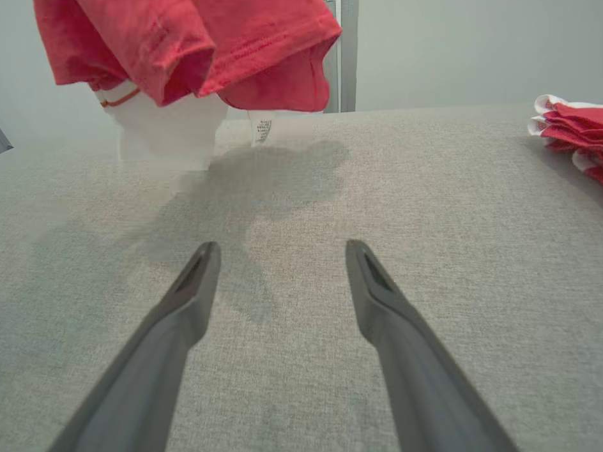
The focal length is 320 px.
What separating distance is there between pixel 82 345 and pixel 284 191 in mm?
194

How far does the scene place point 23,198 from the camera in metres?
0.333

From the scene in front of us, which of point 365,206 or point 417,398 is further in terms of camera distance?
point 365,206

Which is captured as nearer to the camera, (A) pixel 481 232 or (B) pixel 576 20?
(A) pixel 481 232

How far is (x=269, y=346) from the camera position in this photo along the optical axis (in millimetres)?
185

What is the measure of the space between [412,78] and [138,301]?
69.0cm

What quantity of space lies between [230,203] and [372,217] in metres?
0.123

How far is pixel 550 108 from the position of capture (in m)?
0.293

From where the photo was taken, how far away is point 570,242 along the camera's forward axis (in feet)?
0.726

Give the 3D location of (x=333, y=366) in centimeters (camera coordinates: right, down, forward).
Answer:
(1.8, 7.7, 17.5)

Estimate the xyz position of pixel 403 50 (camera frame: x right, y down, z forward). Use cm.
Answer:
(20.5, -35.6, 64.9)

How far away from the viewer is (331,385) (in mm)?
169

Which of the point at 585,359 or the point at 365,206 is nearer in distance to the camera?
the point at 585,359

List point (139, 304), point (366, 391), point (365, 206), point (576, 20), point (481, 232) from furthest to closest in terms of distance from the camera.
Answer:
point (576, 20) > point (365, 206) > point (481, 232) > point (139, 304) > point (366, 391)

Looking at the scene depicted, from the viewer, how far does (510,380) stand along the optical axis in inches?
6.50

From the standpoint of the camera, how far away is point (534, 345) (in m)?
0.176

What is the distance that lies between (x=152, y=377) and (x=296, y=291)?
15.0 centimetres

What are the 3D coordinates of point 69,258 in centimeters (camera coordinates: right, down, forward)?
(-19.8, 2.8, 24.9)

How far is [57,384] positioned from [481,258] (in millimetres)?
284

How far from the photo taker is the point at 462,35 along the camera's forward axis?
0.624m

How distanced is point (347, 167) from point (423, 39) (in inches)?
19.35

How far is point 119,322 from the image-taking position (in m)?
0.204

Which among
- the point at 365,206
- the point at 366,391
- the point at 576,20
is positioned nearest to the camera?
the point at 366,391
